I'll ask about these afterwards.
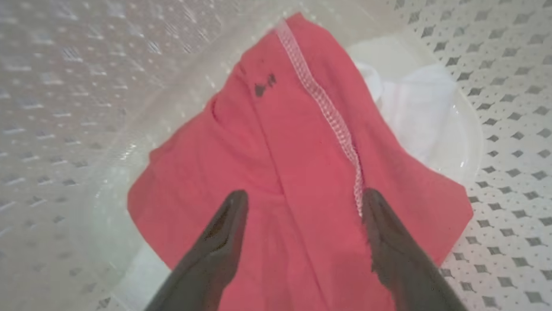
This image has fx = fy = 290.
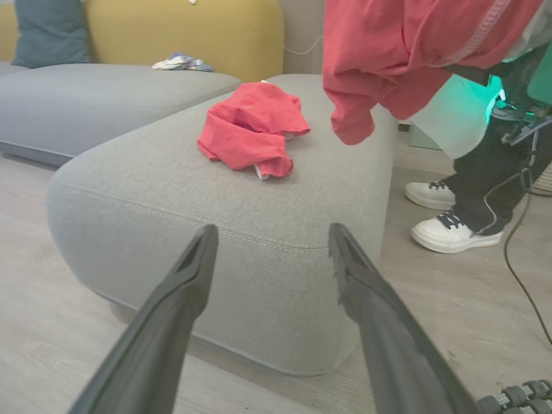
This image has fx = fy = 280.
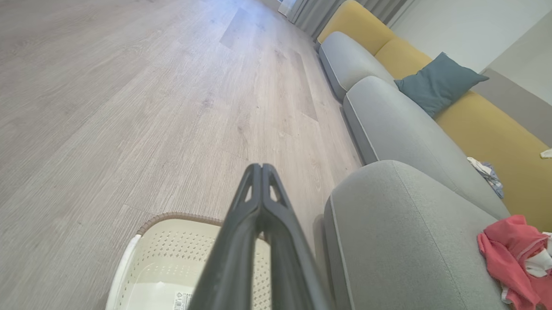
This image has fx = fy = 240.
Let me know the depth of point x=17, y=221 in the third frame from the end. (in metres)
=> 0.142 metres or so.
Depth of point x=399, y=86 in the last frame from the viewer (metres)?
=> 1.936 metres from the camera.
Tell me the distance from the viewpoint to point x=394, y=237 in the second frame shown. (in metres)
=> It's 0.886 metres away.
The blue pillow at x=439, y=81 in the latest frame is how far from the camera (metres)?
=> That's 1.739 metres.
